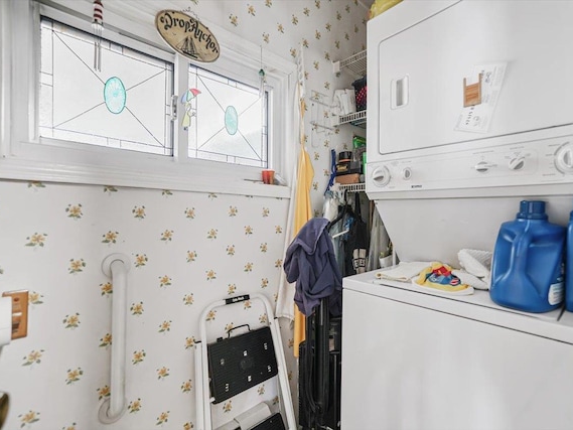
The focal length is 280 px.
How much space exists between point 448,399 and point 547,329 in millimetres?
319

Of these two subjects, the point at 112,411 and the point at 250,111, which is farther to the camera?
the point at 250,111

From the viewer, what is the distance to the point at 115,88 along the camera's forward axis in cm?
124

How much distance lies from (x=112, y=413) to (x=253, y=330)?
63 cm

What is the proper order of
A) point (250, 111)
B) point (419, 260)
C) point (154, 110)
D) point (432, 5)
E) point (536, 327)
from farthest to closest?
point (250, 111) > point (154, 110) > point (419, 260) > point (432, 5) > point (536, 327)

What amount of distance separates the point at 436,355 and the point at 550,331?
0.28 m

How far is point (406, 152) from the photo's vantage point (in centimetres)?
98

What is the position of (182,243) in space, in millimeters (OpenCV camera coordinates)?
(-464, 127, 1288)

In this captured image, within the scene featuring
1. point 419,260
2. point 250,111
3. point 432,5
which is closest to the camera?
point 432,5

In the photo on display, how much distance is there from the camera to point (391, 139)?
1027 mm

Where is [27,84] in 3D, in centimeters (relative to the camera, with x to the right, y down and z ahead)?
(-90, -46, 102)

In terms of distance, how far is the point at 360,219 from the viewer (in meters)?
1.90

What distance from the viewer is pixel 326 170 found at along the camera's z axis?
1.88 meters

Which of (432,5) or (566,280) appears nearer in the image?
(566,280)

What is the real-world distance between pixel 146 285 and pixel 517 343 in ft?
4.12

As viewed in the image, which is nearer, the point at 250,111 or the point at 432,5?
the point at 432,5

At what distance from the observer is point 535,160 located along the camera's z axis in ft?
2.34

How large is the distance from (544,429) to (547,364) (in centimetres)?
15

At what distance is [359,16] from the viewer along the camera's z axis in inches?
85.0

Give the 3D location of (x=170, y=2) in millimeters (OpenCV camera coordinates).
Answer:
(-496, -916, 1233)

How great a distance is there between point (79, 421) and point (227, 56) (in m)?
1.70

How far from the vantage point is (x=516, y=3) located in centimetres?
75

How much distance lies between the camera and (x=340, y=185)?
182 centimetres
